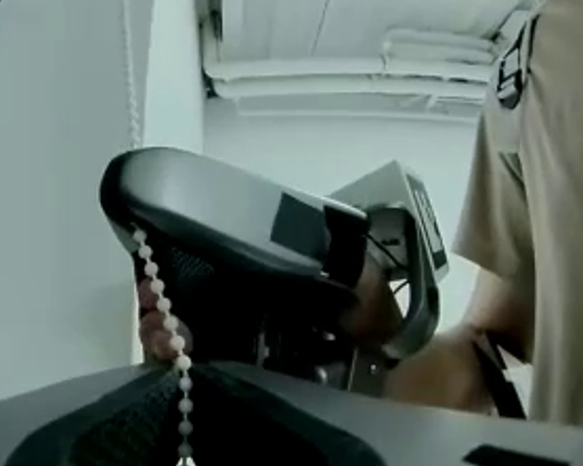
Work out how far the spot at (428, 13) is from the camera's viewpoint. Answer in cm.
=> 173.6 cm
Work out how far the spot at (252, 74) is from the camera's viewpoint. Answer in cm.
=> 158.3 cm
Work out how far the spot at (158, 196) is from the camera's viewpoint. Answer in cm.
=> 9.5 cm
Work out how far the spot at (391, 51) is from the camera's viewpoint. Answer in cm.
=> 166.1 cm
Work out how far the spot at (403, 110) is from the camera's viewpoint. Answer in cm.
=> 219.0 cm
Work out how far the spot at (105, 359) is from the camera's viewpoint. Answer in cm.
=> 19.2 cm
